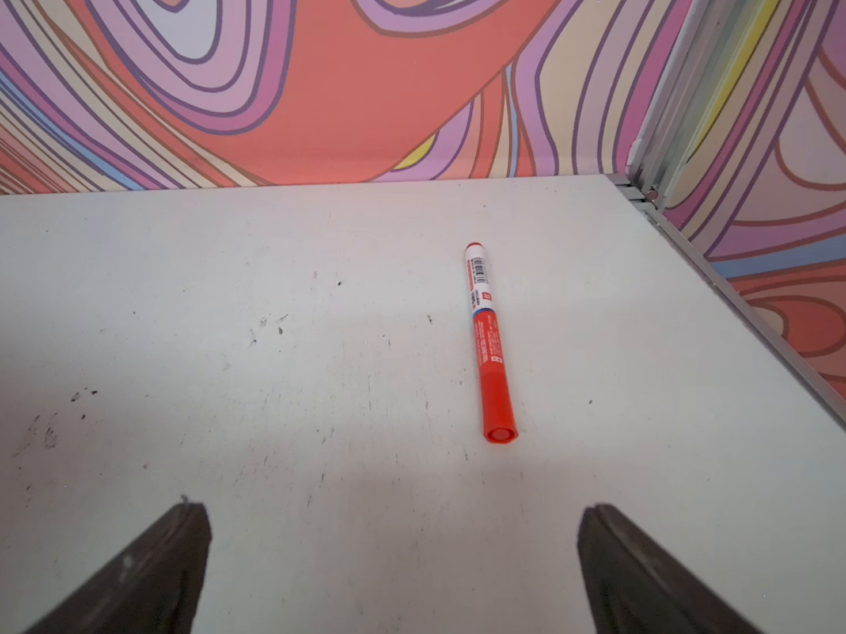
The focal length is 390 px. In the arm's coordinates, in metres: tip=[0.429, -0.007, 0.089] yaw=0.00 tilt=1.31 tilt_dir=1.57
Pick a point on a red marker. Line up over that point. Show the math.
Red marker: pixel (501, 431)
Spot straight below the gripper: (398, 614)
Gap right in the picture ≈ 0.050 m
Gap up in the picture ≈ 0.068 m
Picture right, in the arm's axes = (cos(yaw), sin(yaw)) = (cos(0.00), sin(0.00)) = (1.000, 0.000)
Picture up, in the arm's axes = (-sin(yaw), cos(yaw)) = (0.000, 1.000)
Move = gap right · picture right + gap up · picture up = 0.050 · (1.000, 0.000) + 0.068 · (0.000, 1.000) = (0.050, 0.068) m
Target = tip + move = (0.429, -0.007) + (0.050, 0.068) = (0.479, 0.061) m
Length of the move = √(0.050² + 0.068²) = 0.084 m
Lined up to begin with (within 0.02 m)? 0.084 ≥ 0.02, so no
